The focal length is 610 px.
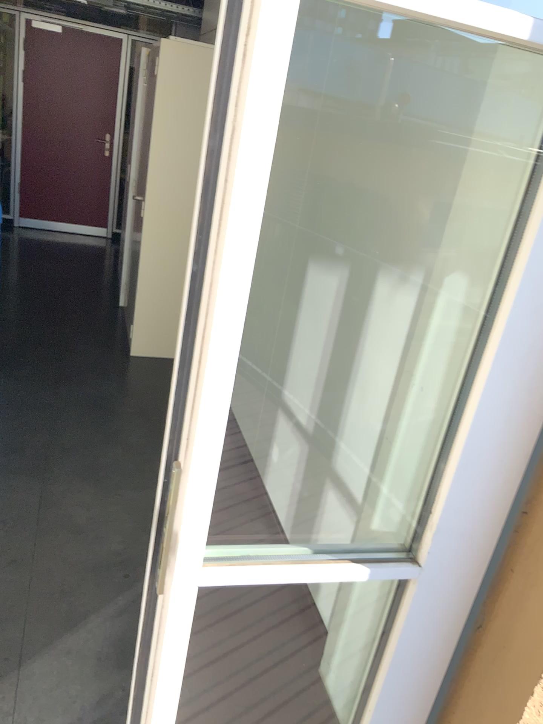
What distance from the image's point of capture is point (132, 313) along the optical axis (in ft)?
13.4

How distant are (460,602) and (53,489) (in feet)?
6.34

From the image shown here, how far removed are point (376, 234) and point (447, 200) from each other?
1.27 feet

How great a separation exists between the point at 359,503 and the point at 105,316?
3.39m

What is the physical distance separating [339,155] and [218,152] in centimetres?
158

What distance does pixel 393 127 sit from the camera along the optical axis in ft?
5.87

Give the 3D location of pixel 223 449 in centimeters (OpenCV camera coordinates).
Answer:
(-22, 39, 266)

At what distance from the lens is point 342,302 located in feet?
6.76

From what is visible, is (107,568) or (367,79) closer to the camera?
(367,79)

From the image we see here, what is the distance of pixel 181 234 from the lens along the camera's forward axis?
3668 mm

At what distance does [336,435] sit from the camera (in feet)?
6.73

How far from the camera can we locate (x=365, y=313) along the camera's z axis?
6.25 ft

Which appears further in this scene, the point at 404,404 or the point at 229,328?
the point at 404,404

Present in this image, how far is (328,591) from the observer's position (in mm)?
1649

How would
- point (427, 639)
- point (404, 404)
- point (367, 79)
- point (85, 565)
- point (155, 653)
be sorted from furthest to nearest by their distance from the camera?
point (85, 565) > point (367, 79) > point (404, 404) > point (427, 639) > point (155, 653)

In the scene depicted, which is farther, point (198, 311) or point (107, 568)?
point (107, 568)

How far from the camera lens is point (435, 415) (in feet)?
4.64

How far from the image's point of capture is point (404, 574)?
1.01m

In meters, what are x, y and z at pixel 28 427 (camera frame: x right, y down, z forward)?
(-1.19, 0.33, 2.95)

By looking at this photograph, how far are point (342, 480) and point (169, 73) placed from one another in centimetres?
282

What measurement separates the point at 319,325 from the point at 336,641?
42.4 inches

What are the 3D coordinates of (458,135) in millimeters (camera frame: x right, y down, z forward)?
(445, -537, 1453)

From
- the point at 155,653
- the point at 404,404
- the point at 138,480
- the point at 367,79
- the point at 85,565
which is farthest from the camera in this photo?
the point at 138,480
